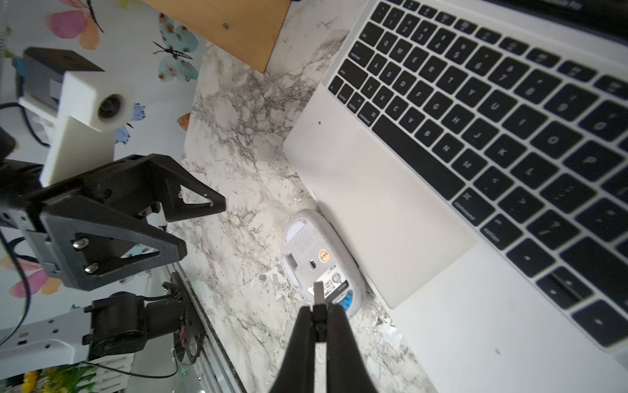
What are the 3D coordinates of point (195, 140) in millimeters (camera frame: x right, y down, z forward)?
(-298, -126, 543)

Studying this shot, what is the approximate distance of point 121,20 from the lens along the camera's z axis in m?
0.502

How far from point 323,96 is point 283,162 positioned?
100 mm

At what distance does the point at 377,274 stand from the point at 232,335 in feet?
0.957

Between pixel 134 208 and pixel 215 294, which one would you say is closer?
pixel 134 208

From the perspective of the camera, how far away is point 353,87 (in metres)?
0.236

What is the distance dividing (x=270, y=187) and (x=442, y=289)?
240mm

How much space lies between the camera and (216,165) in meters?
0.452

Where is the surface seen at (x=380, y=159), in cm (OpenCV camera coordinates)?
(6.1, -3.1, 20.6)

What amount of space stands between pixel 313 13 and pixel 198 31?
15.8cm

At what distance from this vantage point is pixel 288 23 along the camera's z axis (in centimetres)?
33.3

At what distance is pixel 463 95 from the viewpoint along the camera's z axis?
166mm

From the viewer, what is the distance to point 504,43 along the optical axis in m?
0.152

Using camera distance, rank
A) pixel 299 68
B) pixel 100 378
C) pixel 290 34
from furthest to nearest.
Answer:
pixel 100 378, pixel 290 34, pixel 299 68

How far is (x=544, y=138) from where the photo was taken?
13.5 cm

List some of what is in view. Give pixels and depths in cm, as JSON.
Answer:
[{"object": "wooden block", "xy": [230, 27], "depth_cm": 31.3}, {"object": "wireless mouse receiver", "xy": [318, 292], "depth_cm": 9.7}]

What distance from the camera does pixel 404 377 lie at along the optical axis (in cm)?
18.1

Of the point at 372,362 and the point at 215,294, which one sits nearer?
the point at 372,362
